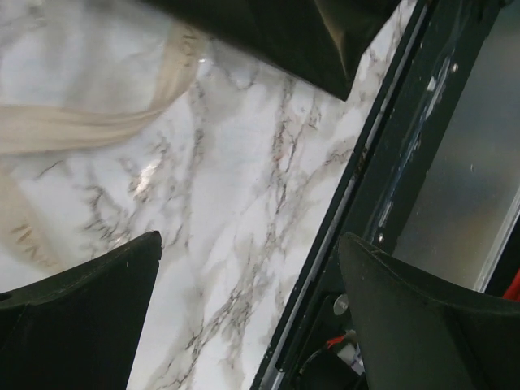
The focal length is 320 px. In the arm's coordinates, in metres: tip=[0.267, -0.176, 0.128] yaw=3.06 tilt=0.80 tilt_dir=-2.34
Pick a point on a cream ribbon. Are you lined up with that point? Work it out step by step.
Cream ribbon: at (31, 129)
Where the gripper would land if lowered vertically: (171, 188)
Gap right in the image ~ -0.081 m
Gap up in the image ~ 0.048 m
Image right, in the arm's axes = (cos(yaw), sin(yaw)) = (cos(3.06), sin(3.06)) = (-0.997, 0.082)
Image up, in the arm's axes = (-sin(yaw), cos(yaw)) = (-0.082, -0.997)
Move = gap right * image right + gap up * image up = -0.081 * (-0.997, 0.082) + 0.048 * (-0.082, -0.997) = (0.077, -0.054) m
Target = tip + move = (0.267, -0.176) + (0.077, -0.054) = (0.344, -0.230) m
Distance to move = sqrt(0.077**2 + (-0.054)**2) = 0.094 m
Lined up (within 0.02 m)? 0.094 >= 0.02, so no
